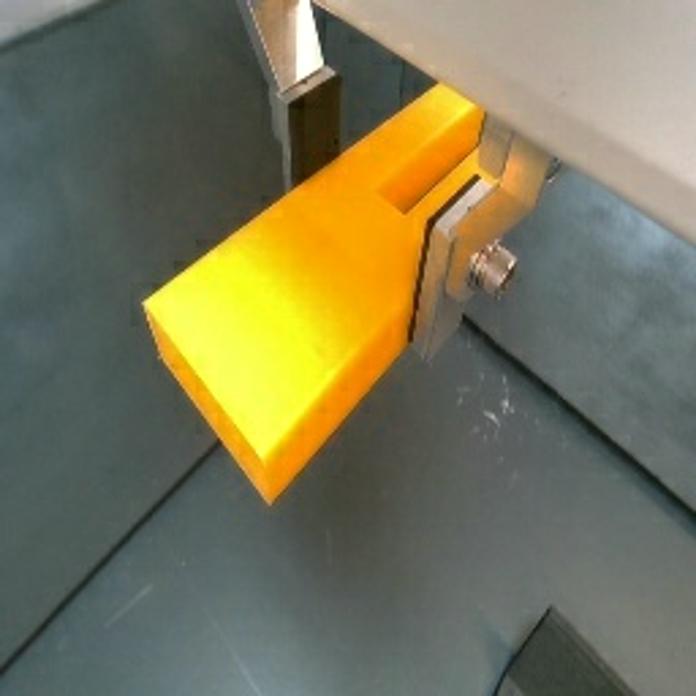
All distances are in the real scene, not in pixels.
How far is the spot at (471, 439) located from the spot at (618, 384)?
Roughly 10.7 cm.
The spot at (479, 357) nearer to the lens than the spot at (145, 227)?
No.
Estimate the distance between the camera and the spot at (411, 134).
Roughly 17.3 cm.
Range to the spot at (159, 520)?
Roughly 28.1 cm.
Is the spot at (20, 91) at a shallower depth than the spot at (618, 384)?
Yes.
Tell me the distance from the viewpoint to the spot at (471, 439).
Roughly 31.2 cm.
